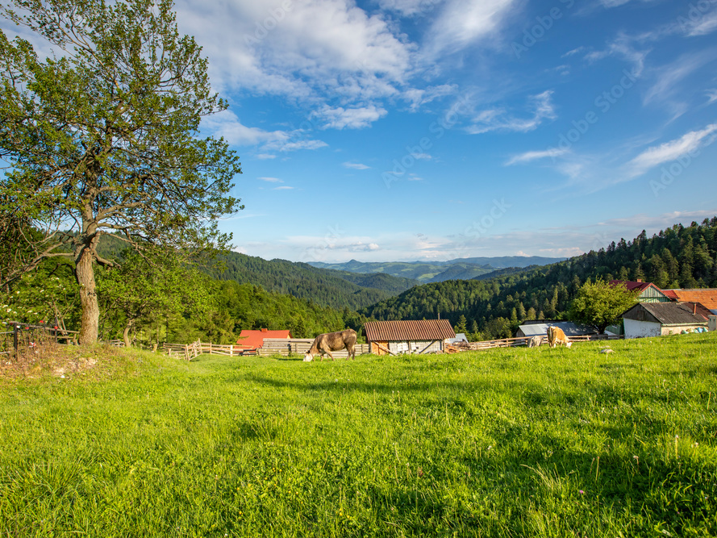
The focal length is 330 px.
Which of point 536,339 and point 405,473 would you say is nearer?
point 405,473

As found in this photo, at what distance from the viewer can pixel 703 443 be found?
3151 millimetres

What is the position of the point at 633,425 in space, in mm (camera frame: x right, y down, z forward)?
(3431, 1951, 3954)

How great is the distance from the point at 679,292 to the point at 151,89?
76.0 meters

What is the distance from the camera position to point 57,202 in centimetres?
1171

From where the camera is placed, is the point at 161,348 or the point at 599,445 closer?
the point at 599,445

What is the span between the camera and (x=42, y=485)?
4.01 m

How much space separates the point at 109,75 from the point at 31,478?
14.9 metres

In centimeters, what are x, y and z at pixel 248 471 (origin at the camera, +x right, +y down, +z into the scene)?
(-131, 244, 403)

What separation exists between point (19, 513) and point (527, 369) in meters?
9.44

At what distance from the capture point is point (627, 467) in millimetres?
3103

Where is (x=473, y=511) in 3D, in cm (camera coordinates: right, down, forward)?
(100, 211, 282)

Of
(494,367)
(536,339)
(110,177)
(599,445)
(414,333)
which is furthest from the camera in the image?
(414,333)

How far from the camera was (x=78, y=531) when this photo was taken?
10.5 feet

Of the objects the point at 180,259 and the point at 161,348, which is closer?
the point at 180,259

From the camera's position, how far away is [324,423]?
5.31 m

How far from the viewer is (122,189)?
501 inches

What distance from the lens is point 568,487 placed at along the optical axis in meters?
2.90

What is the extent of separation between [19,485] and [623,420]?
738cm

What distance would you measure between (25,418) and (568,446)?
9.42 metres

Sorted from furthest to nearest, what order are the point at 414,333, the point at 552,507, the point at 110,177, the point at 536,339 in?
the point at 414,333 > the point at 536,339 > the point at 110,177 > the point at 552,507

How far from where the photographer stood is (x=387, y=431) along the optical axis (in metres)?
4.73

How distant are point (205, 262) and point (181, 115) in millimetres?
6294
